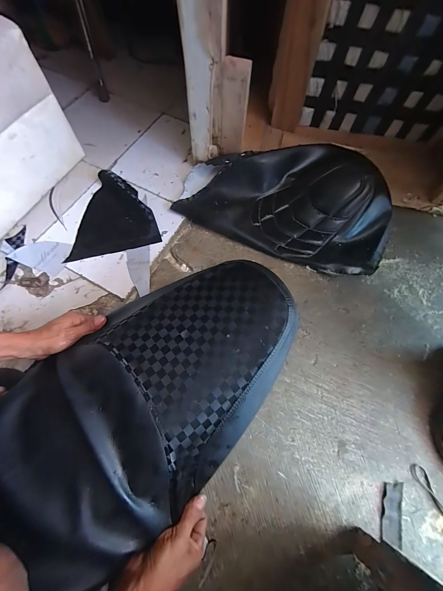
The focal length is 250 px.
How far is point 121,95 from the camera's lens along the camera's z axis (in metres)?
0.84

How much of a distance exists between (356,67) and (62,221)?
2.753ft

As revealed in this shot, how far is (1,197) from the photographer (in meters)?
0.59

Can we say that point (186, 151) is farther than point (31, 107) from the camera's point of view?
Yes

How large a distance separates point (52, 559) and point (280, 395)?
409 millimetres

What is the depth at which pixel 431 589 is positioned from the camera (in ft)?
0.93

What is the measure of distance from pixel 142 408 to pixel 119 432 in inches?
1.99

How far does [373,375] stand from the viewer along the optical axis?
1.709 ft

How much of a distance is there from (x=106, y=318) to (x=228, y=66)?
56.3 cm

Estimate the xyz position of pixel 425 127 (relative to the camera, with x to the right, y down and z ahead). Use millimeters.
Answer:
(561, -463, 695)

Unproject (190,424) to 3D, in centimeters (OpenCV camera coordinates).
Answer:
(-4.3, 17.8, 34.7)

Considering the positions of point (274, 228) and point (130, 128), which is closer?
point (274, 228)

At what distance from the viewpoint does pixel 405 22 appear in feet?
1.78

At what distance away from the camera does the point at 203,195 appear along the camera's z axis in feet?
2.22

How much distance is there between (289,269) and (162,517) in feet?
1.72

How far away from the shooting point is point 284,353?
38.3cm

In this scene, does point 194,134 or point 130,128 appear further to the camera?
point 130,128

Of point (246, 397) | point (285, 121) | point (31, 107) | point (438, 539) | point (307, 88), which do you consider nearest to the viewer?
point (246, 397)

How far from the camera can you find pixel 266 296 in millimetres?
384

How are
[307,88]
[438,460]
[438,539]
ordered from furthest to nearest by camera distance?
1. [307,88]
2. [438,460]
3. [438,539]

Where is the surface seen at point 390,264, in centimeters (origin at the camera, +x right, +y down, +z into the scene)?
(41.7, -7.7, 62.1)

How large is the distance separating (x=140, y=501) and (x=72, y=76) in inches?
51.01

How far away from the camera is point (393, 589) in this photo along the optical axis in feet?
1.06
